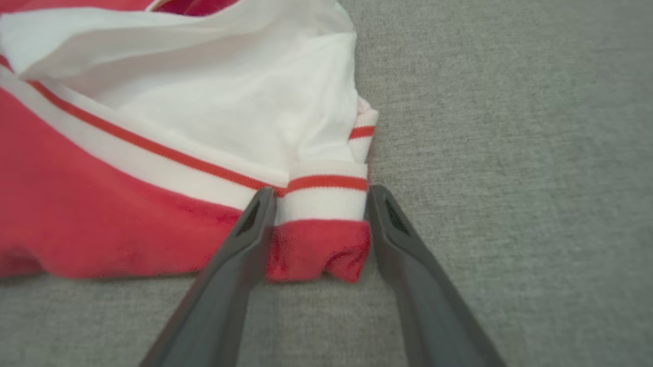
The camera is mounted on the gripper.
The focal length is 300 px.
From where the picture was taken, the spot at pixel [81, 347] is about nine centimetres away.
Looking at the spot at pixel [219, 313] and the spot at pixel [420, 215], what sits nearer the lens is the spot at pixel [219, 313].
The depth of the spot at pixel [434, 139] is eleven centimetres.
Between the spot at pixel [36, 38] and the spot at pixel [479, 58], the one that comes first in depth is the spot at pixel [36, 38].
